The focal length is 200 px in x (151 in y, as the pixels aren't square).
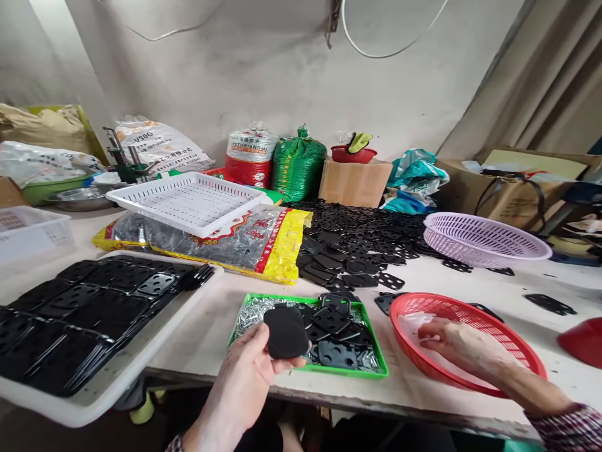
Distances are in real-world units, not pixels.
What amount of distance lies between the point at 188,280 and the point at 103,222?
2.098 feet

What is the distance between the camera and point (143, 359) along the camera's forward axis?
0.264 metres

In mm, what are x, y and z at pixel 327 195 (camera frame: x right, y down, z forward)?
(131, -211, 1070)

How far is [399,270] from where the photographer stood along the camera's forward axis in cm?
62.4

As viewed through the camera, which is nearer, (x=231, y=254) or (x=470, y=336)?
(x=470, y=336)

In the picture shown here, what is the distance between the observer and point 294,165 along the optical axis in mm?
1083

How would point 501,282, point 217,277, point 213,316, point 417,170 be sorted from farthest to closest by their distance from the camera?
point 417,170 → point 501,282 → point 217,277 → point 213,316

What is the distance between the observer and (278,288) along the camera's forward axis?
1.611ft

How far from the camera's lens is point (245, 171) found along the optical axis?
1.150 m

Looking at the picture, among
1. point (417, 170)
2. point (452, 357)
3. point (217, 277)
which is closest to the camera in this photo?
point (452, 357)

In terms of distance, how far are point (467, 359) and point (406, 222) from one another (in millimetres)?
712

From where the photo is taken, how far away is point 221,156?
1271 millimetres

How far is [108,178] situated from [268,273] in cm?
128.3

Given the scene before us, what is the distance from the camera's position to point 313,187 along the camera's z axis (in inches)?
47.57

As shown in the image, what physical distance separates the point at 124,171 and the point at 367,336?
1240mm

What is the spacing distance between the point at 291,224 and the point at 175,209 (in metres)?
0.360

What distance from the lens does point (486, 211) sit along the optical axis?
88.9 cm

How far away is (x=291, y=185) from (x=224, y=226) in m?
0.672

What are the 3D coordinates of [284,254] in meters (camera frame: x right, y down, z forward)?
(-0.045, 0.098, 0.512)

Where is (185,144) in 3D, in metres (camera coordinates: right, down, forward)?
(-0.724, -0.677, 1.155)

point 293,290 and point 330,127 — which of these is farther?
point 330,127

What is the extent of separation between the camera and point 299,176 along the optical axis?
1.111 m

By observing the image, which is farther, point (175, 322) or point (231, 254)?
point (231, 254)
